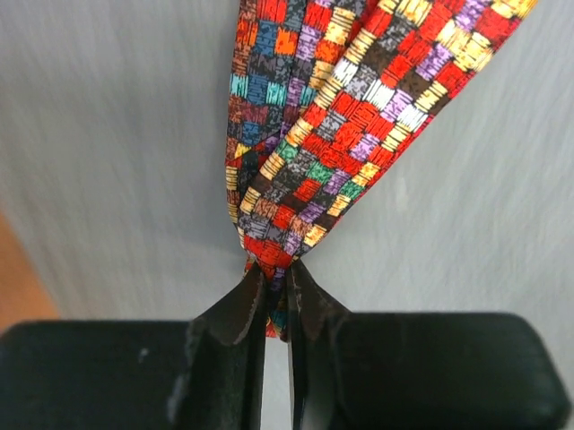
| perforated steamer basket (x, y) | not in this picture |
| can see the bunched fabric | yes |
